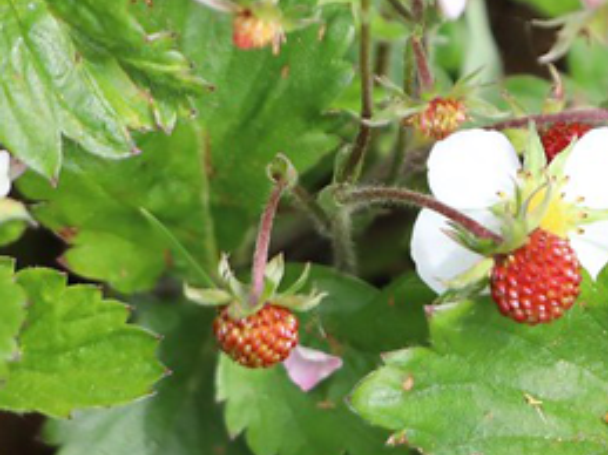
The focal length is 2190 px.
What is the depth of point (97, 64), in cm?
20.3
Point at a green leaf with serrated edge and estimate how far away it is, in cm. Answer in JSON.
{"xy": [494, 442], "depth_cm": 20.3}
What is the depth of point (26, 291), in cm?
20.7
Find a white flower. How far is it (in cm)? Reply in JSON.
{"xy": [538, 202], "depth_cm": 19.6}
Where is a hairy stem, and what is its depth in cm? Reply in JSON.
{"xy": [414, 202], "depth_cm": 19.7}
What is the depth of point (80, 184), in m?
0.216
